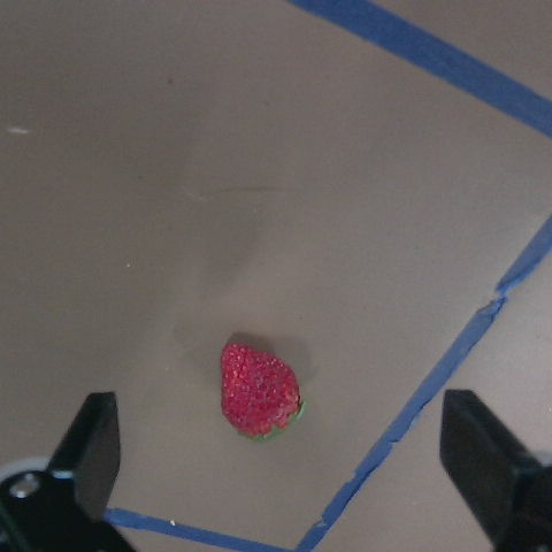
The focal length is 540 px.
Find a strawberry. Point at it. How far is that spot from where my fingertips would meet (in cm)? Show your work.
Where the fingertips would meet: at (277, 405), depth ≈ 15.9 cm
Strawberry: at (261, 401), depth ≈ 19.7 cm
Ahead = object depth - fingertip depth = 19.7 - 15.9 = 3.8 cm
Right of the fingertips ≈ -0.3 cm
Down from the fingertips ≈ 0.8 cm
Total distance = √(ahead² + right² + down²) = √(3.8² + (-0.3)² + 0.8²) = 3.9 cm
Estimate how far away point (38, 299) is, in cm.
19.8
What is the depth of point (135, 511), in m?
0.26
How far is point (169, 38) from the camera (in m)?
0.16
